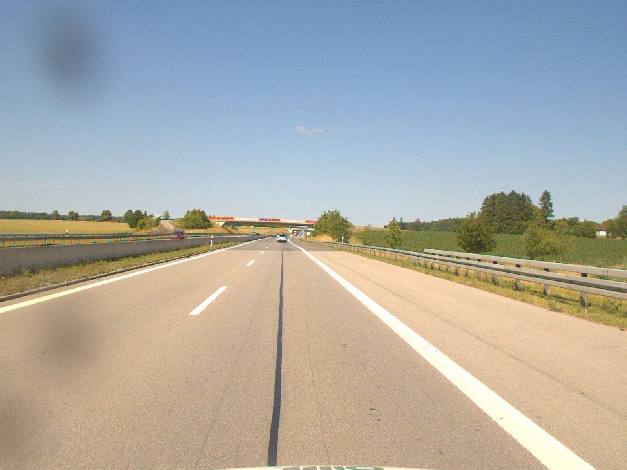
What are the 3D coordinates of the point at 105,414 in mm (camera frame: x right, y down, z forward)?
(-1769, 1455, 5341)

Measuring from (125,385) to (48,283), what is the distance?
12.4m

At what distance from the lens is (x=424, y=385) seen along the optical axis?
646 cm

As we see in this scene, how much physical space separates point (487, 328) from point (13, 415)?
7420 mm

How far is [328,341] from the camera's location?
9.03 metres

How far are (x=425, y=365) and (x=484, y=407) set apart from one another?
4.96 ft

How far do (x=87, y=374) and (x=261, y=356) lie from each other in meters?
2.05

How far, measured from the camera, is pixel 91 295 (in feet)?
48.9

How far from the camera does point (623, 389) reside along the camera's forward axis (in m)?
6.42

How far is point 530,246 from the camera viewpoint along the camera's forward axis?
224 feet

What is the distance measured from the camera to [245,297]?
1503 centimetres

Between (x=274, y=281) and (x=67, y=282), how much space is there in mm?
6061

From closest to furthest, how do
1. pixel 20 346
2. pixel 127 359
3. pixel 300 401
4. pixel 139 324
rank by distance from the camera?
pixel 300 401 < pixel 127 359 < pixel 20 346 < pixel 139 324

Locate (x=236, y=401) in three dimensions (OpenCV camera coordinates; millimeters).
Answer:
(-695, 1431, 5711)

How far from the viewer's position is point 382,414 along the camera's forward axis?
5.38 meters

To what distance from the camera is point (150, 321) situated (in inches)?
422

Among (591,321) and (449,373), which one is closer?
(449,373)

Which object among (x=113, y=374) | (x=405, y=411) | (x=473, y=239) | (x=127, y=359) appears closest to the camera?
(x=405, y=411)

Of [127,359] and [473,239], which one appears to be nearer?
[127,359]

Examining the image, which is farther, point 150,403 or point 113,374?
point 113,374

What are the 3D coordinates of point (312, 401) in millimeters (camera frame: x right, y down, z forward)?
(-12, 1470, 5858)

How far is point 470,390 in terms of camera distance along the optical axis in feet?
20.8

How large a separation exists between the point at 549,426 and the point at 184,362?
4.02 metres
